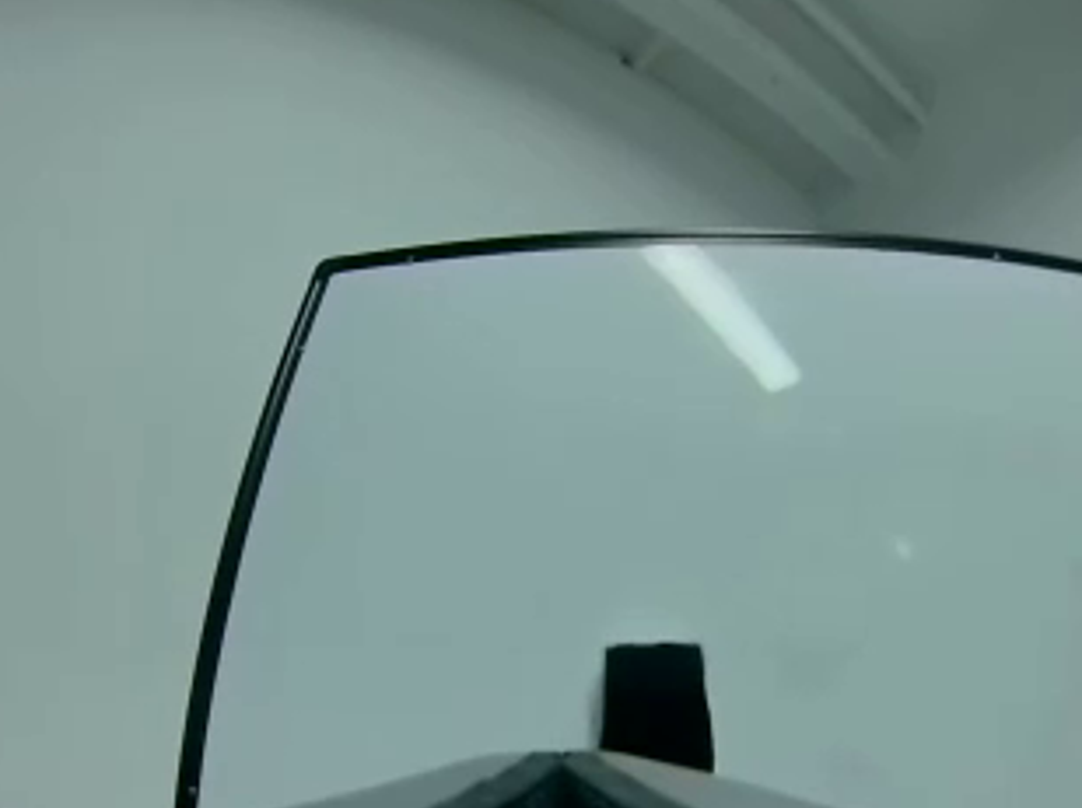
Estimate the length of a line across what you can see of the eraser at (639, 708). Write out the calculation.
Actual size ≈ 5.4 cm
Endpoints: (600, 708), (709, 708)
Size in the image = 709 - 600 = 109 px
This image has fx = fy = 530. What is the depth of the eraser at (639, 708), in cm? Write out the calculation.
Depth = focal length * actual size / size in the image = 530 * 5.4 / 109 = 26.3 cm
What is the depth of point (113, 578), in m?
0.493
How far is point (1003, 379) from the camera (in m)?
0.332
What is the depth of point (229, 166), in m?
0.741
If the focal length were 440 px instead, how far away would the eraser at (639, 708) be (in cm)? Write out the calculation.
Depth = focal length * actual size / size in the image = 440 * 5.4 / 109 = 21.8 cm
